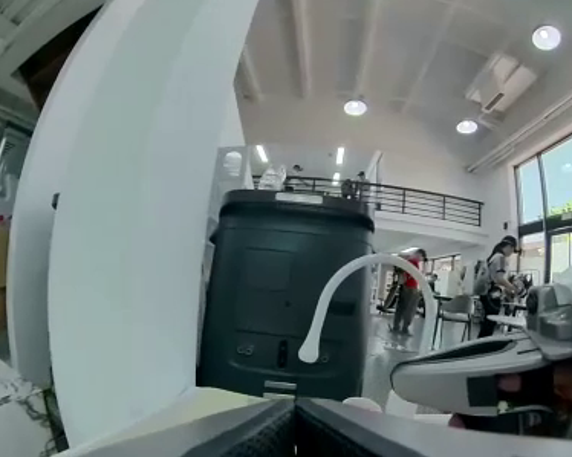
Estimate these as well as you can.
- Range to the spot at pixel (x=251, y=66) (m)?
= 5.23
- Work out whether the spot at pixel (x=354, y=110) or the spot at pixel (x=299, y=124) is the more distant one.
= spot at pixel (x=299, y=124)
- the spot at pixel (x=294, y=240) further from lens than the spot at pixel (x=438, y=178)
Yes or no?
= No
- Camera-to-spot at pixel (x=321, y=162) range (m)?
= 6.24
